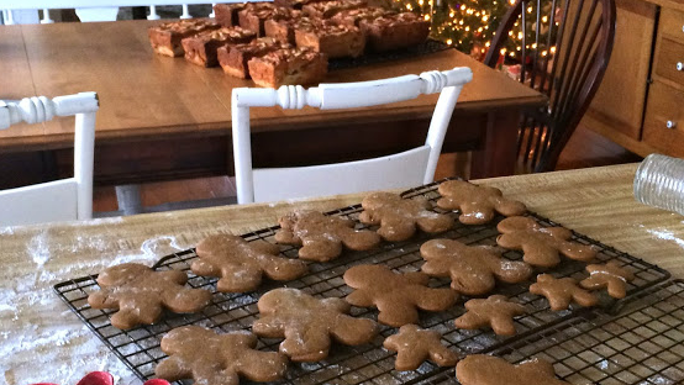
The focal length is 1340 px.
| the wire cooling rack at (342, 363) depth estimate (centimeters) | 97.9 |
